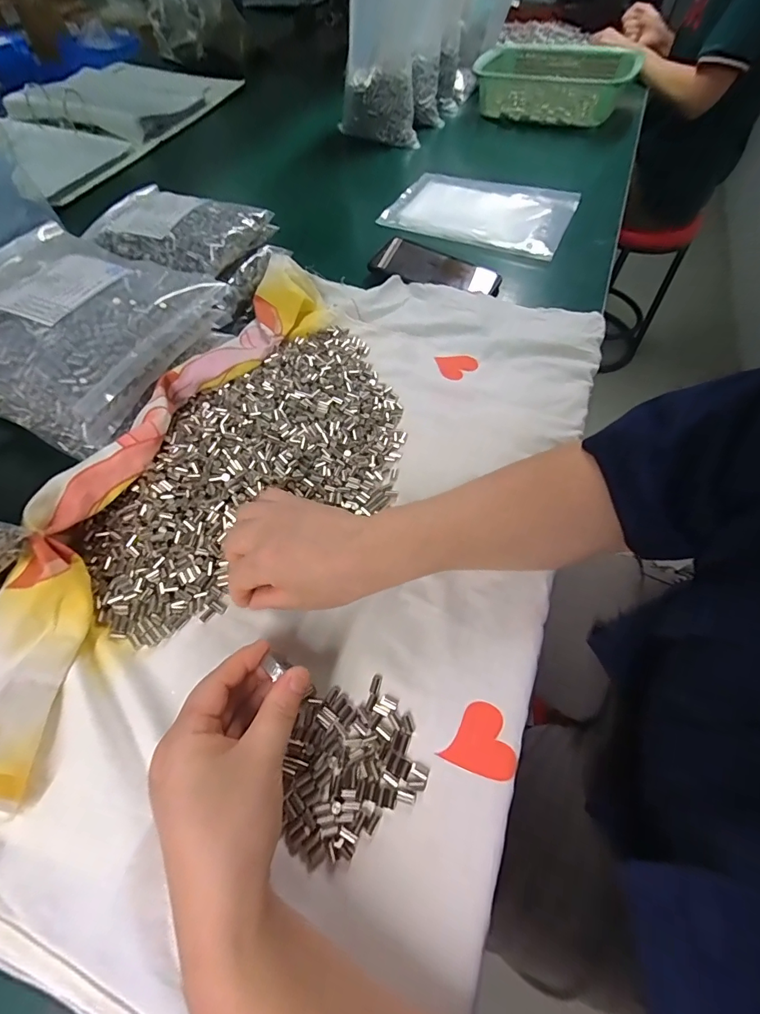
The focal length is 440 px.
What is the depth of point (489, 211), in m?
0.658
